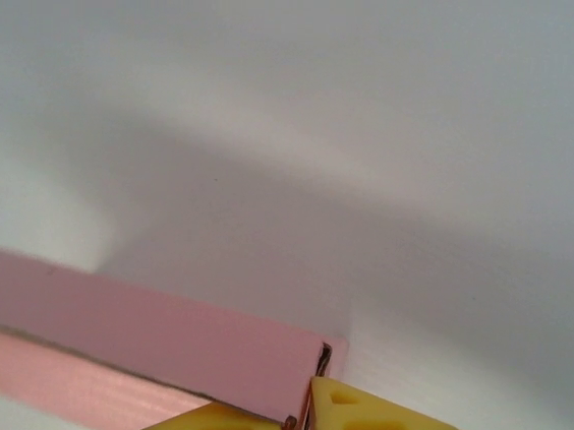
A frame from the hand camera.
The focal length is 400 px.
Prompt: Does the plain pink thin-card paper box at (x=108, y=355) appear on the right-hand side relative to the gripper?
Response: No

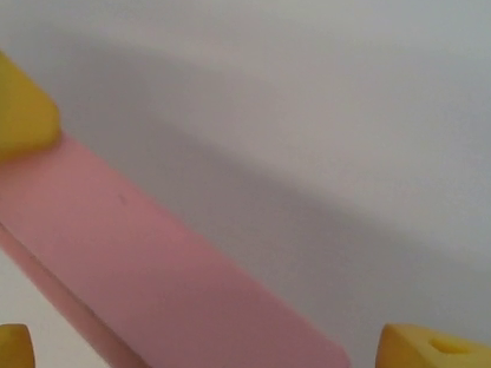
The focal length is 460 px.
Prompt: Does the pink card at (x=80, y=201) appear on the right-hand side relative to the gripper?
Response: No

